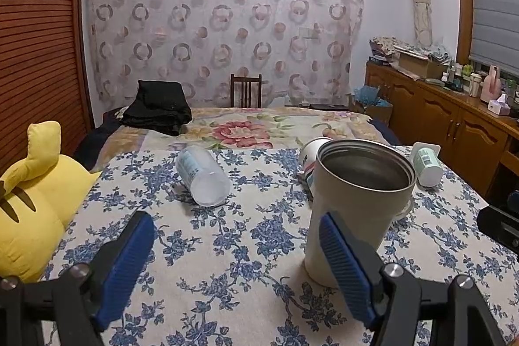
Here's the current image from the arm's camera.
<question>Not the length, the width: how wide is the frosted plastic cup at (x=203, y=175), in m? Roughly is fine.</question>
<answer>0.05 m</answer>
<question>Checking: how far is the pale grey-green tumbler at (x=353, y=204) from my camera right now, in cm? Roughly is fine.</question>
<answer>18 cm</answer>
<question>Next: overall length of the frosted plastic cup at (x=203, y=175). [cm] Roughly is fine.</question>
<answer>10 cm</answer>
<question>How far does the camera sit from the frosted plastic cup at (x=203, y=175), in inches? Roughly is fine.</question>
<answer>14 in</answer>
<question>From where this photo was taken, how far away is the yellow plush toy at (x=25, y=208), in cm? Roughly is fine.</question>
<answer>44 cm</answer>
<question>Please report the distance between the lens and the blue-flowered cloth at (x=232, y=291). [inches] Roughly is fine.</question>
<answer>9 in</answer>
